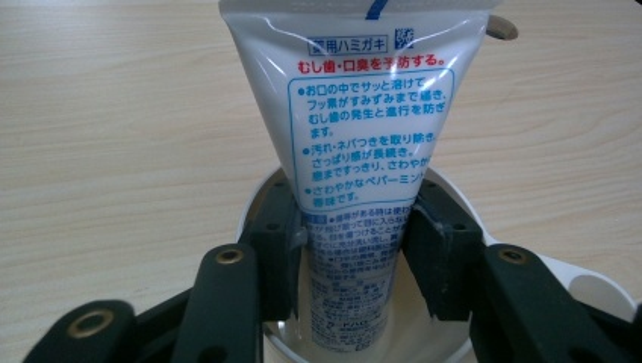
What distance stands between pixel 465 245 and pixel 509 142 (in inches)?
8.97

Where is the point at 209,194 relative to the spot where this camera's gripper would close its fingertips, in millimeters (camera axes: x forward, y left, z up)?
(94, 80, 0)

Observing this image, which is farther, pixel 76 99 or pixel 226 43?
pixel 226 43

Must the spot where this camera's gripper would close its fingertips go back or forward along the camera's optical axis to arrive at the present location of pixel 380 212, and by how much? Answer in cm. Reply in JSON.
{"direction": "back", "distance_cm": 3.2}

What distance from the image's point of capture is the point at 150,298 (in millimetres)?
170

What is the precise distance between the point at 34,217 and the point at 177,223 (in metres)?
0.08

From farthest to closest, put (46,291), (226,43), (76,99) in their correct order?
(226,43)
(76,99)
(46,291)

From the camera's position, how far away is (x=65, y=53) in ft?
0.86

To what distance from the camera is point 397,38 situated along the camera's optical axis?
2.51 inches

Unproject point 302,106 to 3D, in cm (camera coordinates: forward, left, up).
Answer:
(6.8, 0.4, 1.6)

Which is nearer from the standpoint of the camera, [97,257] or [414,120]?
[414,120]

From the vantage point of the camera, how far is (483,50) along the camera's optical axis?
333mm

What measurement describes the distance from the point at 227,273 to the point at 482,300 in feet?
0.18

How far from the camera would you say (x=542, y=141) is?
26.9 cm

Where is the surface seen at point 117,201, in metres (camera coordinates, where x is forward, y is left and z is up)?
(0.198, 0.123, -0.012)

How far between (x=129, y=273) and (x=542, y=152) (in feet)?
0.99

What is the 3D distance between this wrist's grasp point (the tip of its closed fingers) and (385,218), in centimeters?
3.2

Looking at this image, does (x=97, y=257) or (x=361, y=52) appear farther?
(x=97, y=257)

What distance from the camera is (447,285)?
0.254 ft

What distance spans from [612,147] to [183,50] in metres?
0.37

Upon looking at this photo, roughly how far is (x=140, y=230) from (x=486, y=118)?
0.27 metres

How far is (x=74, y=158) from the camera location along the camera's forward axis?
211 mm

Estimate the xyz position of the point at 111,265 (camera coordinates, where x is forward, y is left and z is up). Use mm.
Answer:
(177, 114, -45)

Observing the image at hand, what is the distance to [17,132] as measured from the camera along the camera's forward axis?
21.7cm

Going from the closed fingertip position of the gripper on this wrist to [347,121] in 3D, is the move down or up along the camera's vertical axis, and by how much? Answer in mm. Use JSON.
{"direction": "up", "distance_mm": 20}

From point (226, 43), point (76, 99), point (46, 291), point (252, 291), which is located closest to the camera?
point (252, 291)

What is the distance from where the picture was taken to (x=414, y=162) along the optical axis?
77 mm
